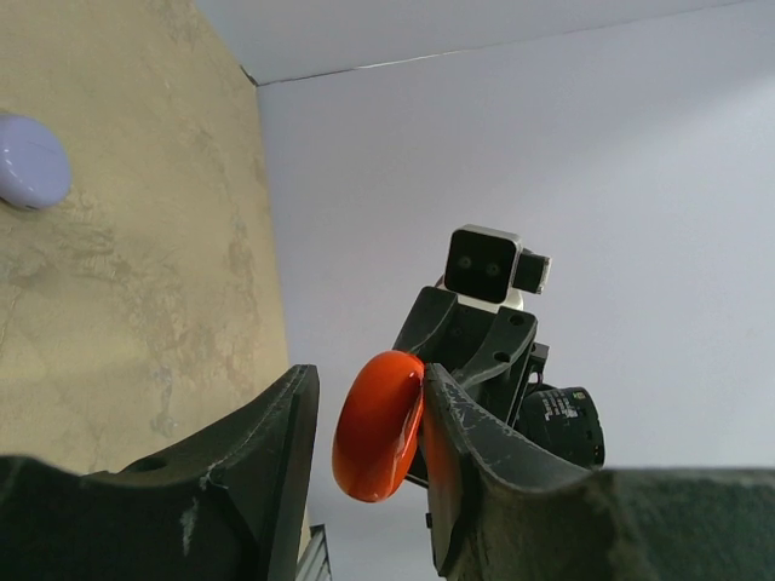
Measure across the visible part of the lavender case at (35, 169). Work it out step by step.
True size ≈ 4.8 cm
Edges: (35, 120), (35, 208)
Size in the image = 208 − 120 = 88 px
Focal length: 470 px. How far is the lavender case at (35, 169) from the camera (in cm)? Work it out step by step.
Depth = focal length × true size ÷ size in the image = 470 × 4.8 ÷ 88 = 25.6 cm
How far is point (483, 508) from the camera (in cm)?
6.1
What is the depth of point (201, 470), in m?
0.067
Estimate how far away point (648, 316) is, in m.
0.730
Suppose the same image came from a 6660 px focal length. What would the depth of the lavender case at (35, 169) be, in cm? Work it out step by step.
Depth = focal length × true size ÷ size in the image = 6660 × 4.8 ÷ 88 = 363.3 cm
